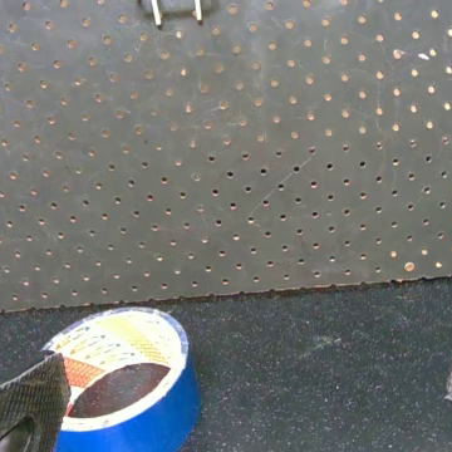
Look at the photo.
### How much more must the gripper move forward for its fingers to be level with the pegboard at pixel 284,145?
Around 9.1 inches

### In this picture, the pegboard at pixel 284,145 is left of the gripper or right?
Right

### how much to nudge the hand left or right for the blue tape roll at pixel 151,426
Left 2.3 inches

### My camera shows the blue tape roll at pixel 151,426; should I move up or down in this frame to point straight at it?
Down

